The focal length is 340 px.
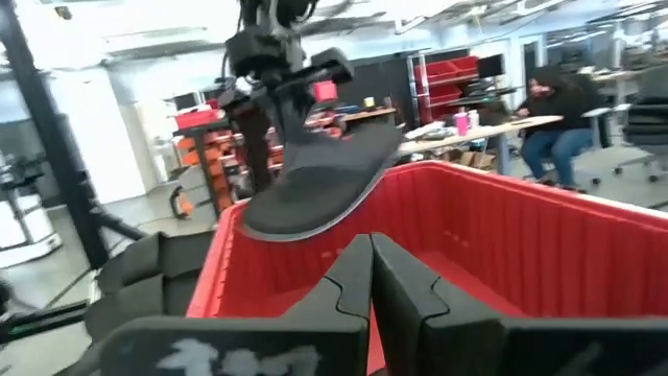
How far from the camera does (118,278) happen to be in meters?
0.645

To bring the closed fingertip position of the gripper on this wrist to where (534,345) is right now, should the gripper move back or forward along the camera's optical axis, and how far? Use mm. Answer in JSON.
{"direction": "back", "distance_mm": 74}

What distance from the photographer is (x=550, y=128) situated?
9.716 feet

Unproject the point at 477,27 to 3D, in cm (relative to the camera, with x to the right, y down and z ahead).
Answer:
(208.3, -237.7, 491.8)

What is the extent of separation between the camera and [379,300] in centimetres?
8.8

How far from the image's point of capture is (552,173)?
3101mm

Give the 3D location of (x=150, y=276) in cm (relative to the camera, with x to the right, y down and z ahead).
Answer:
(-35.2, 16.4, 64.3)

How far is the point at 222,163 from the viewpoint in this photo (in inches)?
98.14

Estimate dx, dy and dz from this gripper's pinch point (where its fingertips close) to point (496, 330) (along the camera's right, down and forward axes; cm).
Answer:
(0.7, -0.3, -7.2)

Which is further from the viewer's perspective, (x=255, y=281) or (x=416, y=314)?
(x=255, y=281)

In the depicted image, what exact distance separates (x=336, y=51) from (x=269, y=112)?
113 mm

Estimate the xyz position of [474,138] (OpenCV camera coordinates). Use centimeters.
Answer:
(106.3, -39.6, 257.7)

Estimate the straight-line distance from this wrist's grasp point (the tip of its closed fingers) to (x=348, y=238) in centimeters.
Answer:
59.4

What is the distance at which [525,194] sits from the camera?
0.446 metres

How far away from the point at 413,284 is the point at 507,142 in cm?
350.4

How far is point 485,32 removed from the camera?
194.16 inches

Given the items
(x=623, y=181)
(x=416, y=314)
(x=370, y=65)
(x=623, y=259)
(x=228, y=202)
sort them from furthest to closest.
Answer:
(x=370, y=65), (x=623, y=181), (x=228, y=202), (x=623, y=259), (x=416, y=314)

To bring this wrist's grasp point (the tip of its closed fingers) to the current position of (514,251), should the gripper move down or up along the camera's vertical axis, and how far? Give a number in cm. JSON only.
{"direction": "down", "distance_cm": 7.0}

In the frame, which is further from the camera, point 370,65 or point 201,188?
point 370,65

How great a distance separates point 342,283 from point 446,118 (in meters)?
2.936

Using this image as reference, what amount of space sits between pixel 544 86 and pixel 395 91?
2.089 metres

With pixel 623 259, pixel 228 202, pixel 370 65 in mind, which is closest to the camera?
pixel 623 259

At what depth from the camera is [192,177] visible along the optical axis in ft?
8.861

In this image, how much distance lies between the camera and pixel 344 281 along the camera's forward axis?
0.234ft

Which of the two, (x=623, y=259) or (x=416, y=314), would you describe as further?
(x=623, y=259)

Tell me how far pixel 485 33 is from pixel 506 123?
2817 mm

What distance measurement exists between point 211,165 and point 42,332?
6.289 feet
